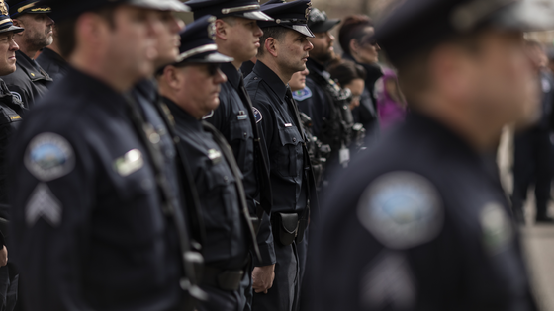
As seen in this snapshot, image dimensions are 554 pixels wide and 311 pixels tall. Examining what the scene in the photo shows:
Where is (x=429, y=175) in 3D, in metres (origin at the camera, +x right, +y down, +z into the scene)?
(0.35, 0.04, 3.65)

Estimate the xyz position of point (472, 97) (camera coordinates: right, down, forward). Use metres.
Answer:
(0.46, -0.14, 3.80)

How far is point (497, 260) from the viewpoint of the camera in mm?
3630

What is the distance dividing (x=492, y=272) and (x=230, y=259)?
11.0ft

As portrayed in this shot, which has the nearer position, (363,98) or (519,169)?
(363,98)

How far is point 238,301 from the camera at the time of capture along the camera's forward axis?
7.06 m

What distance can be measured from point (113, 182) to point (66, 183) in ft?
0.63

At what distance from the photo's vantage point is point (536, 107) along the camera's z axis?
415 cm

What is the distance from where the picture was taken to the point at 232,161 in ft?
23.8

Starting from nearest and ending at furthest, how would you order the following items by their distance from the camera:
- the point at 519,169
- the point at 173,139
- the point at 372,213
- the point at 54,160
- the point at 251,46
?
the point at 372,213 < the point at 54,160 < the point at 173,139 < the point at 251,46 < the point at 519,169

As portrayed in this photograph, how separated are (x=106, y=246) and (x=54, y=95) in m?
0.53

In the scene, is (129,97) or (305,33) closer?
(129,97)

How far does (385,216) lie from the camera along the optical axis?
355 cm

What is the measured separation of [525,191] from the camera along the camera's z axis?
2474 centimetres

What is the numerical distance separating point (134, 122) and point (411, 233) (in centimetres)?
175

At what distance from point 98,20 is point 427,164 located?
5.18 feet

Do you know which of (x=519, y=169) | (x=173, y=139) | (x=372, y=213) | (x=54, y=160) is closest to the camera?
(x=372, y=213)

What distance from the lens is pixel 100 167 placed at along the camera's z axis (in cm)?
467

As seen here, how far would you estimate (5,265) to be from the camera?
9637 mm

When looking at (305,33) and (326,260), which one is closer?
(326,260)

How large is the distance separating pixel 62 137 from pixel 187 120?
105 inches

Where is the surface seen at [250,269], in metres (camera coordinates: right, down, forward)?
(-0.12, 0.54, 7.63)

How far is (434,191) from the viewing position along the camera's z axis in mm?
3614
